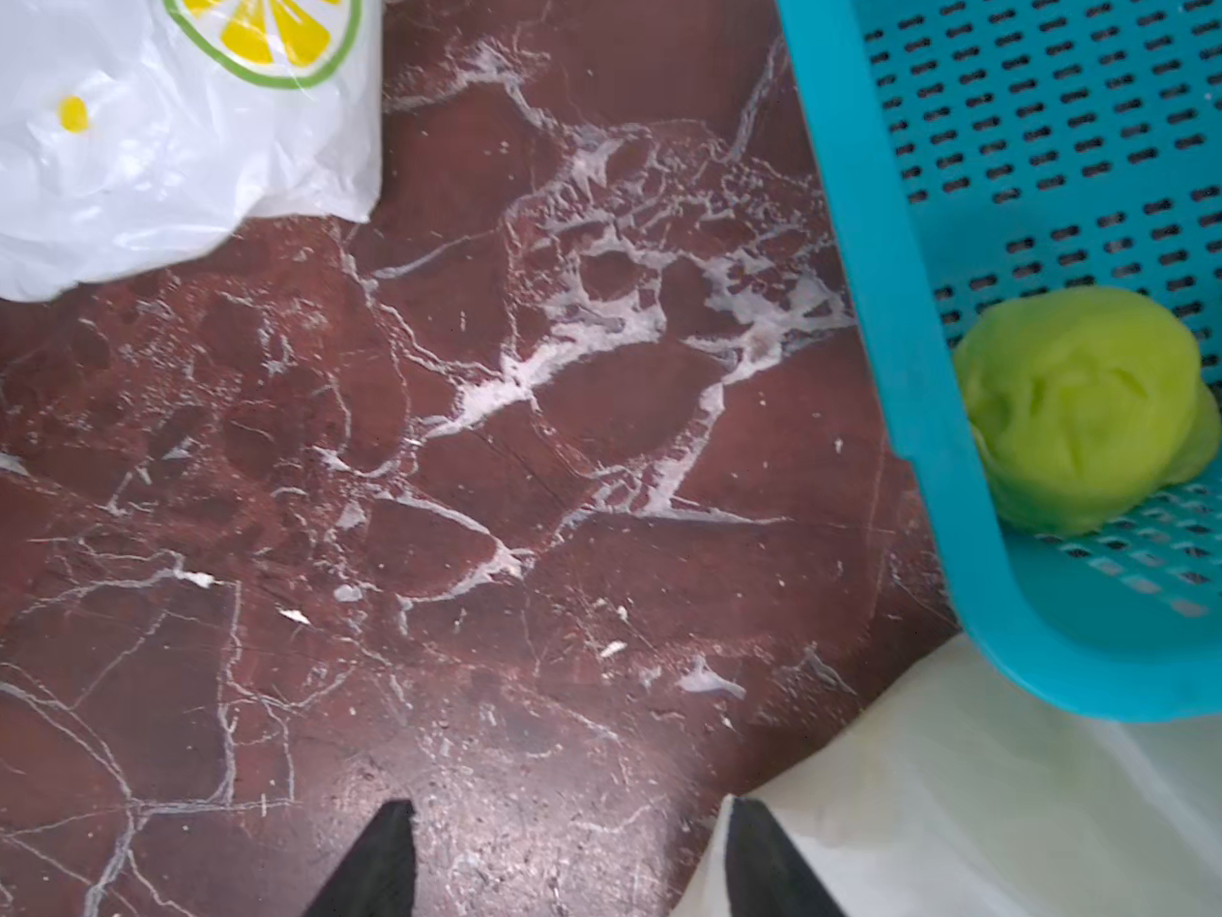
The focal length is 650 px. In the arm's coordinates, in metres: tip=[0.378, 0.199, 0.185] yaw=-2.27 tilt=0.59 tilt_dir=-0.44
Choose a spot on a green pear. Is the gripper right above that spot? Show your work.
Green pear: pixel (1081, 421)
Where the gripper would land: (642, 648)
Error right in the image ≈ 0.125 m
Error up in the image ≈ 0.071 m
Image right, in the arm's axes = (cos(yaw), sin(yaw)) = (cos(-2.27), sin(-2.27)) = (-0.644, -0.765)
Image up, in the arm's axes = (-sin(yaw), cos(yaw)) = (0.765, -0.644)
Move = error right · image right + error up · image up = 0.125 · (-0.644, -0.765) + 0.071 · (0.765, -0.644) = (-0.026, -0.141) m
Target = tip + move = (0.378, 0.199) + (-0.026, -0.141) = (0.352, 0.058) m
Length of the move = √((-0.026)² + (-0.141)²) = 0.143 m
Lined up (within 0.02 m)? 0.143 ≥ 0.02, so no
